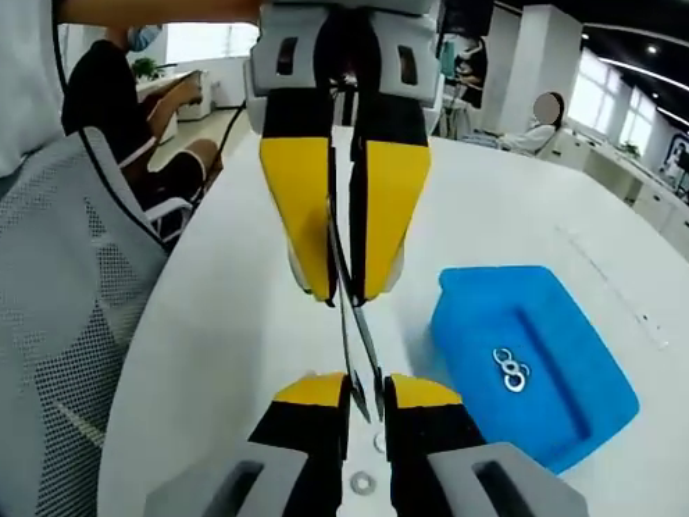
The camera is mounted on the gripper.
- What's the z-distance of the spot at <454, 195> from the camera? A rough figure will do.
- 45 cm
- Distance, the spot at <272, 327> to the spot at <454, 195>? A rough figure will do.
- 37 cm
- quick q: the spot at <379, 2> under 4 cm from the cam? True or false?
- False
